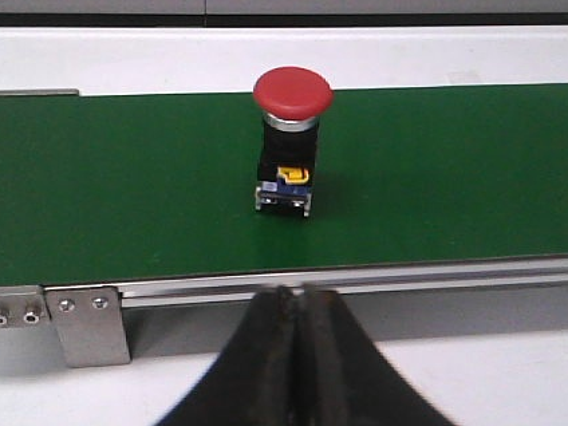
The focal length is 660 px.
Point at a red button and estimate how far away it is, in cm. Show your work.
Pixel: (291, 93)
Edges: (253, 93), (332, 93)
Size in the image = 332 - 253 = 79 px
True size ~ 3.8 cm
Distance from the camera = focal length * true size / size in the image = 660 * 3.8 / 79 = 31.7 cm
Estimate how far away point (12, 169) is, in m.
0.366
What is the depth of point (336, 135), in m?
0.404
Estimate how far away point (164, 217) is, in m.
0.348
